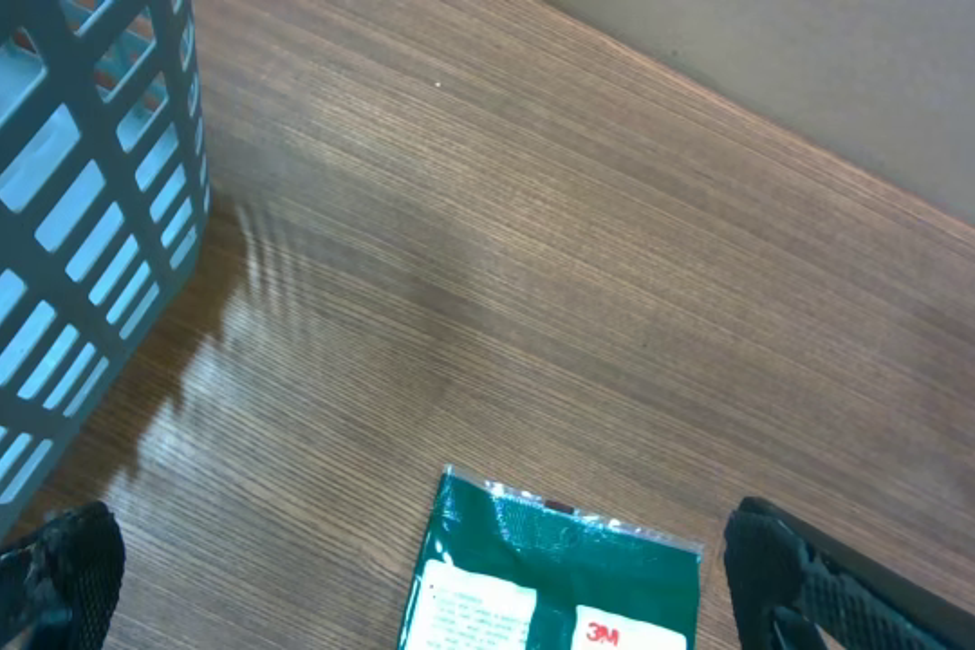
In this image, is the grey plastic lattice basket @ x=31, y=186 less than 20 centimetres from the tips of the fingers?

yes

